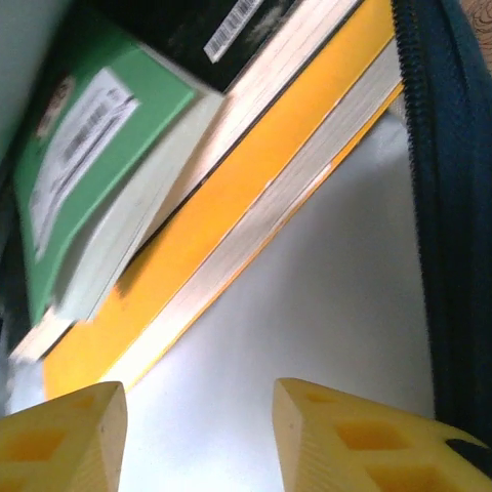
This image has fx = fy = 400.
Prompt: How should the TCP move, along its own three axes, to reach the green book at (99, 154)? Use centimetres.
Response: Move 3 centimetres left, 5 centimetres up and 5 centimetres forward.

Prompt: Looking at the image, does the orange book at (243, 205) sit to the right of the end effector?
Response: yes

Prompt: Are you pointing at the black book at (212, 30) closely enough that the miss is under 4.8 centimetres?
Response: no

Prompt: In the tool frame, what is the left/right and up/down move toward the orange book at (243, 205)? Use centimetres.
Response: Go 1 centimetre right and 3 centimetres up.

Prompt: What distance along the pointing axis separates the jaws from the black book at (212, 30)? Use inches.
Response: I'd say 3 inches.

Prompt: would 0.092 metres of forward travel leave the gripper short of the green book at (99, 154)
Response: no

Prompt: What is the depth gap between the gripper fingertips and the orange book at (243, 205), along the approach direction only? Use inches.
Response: 2 inches from the fingertips.

